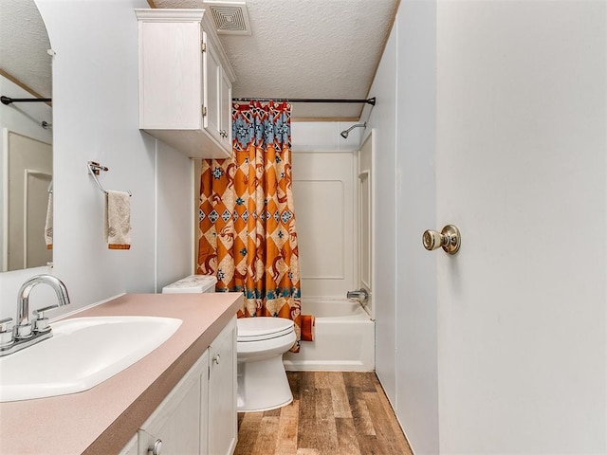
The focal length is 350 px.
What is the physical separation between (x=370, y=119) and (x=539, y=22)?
2475 mm

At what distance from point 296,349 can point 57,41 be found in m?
2.28

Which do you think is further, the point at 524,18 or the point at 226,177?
the point at 226,177

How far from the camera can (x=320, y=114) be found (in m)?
3.46

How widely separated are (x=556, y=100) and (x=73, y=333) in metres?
1.29

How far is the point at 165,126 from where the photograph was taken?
1840 millimetres

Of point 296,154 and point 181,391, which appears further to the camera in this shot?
point 296,154

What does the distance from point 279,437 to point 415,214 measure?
1.35m

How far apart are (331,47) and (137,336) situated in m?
2.10

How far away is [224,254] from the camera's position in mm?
2605

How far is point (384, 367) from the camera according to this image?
2334 mm

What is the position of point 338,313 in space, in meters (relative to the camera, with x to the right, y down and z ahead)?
(0.33, 0.81, 3.30)

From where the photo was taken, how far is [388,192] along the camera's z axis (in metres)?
2.18

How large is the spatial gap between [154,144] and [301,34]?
1134mm

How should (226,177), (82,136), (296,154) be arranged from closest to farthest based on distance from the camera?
(82,136), (226,177), (296,154)

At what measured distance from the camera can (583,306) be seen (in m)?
0.41

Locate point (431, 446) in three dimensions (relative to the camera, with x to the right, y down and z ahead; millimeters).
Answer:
(514, 885, 1415)

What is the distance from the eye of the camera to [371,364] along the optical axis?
269 centimetres

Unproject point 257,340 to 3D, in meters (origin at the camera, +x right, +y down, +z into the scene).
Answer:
(-0.28, 0.69, 2.12)

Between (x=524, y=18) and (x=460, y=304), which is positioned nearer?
(x=524, y=18)

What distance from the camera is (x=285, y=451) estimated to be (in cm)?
173

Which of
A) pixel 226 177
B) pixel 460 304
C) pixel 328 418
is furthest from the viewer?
pixel 226 177

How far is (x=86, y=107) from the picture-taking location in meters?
1.40
